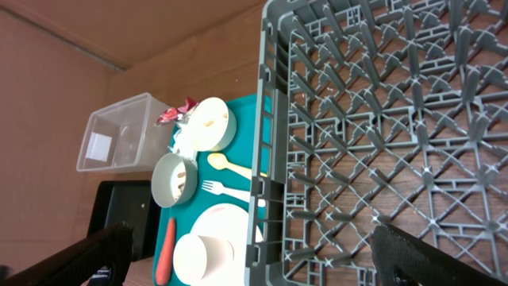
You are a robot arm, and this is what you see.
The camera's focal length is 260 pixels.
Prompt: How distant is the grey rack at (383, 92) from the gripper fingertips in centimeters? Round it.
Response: 38

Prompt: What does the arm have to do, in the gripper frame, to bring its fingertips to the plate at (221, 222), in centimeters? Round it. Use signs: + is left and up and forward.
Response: +6, -28, +32

